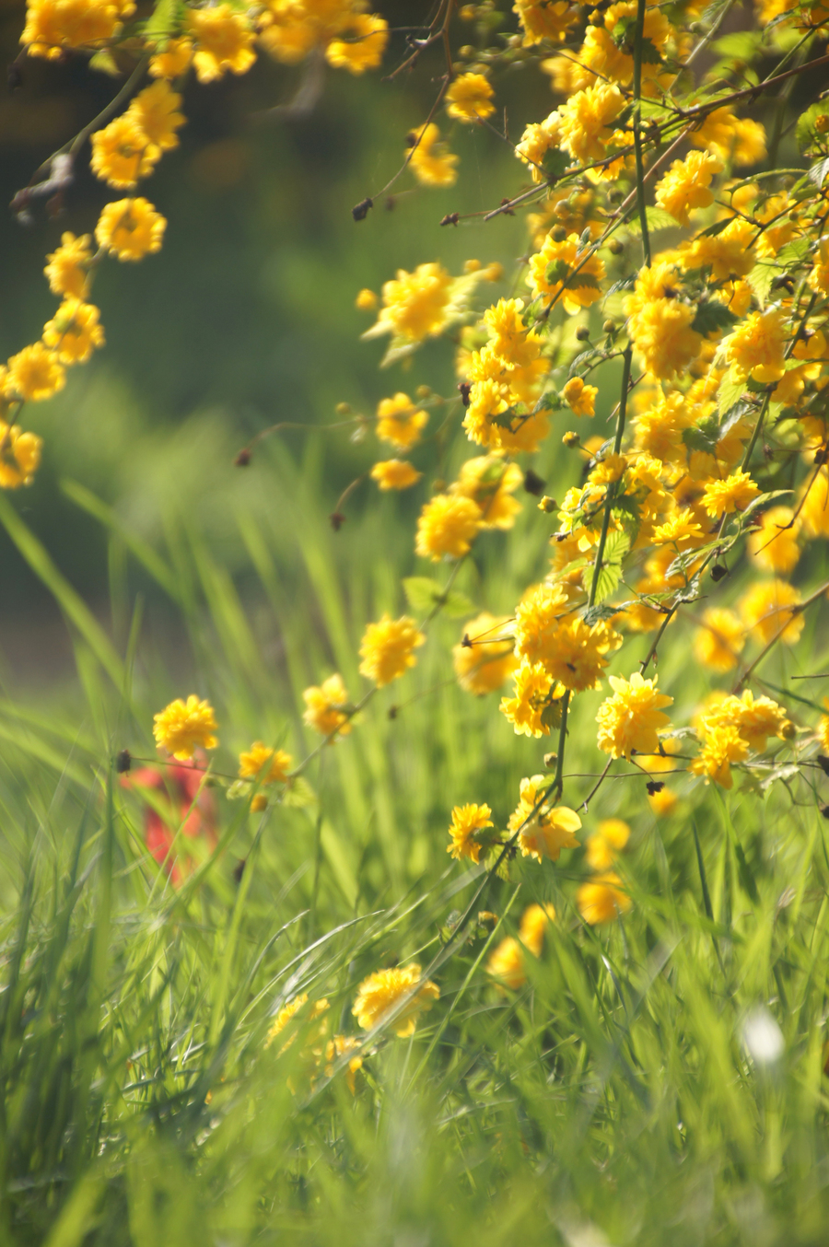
<question>Tell me if the yellow flower seen at [542, 823] is wider than 2.6 centimetres. Yes or no?</question>
<answer>Yes</answer>
<question>how far away is the red object in grass from the camera in this shot
Answer in a sentence.</question>
<answer>The z-distance from the camera to the red object in grass is 90.2 centimetres.</answer>
<question>Camera distance of the yellow flower seen at [542, 823]? Answer in a sentence.</question>
<answer>In this image, the depth of the yellow flower seen at [542, 823] is roughly 63.6 centimetres.</answer>
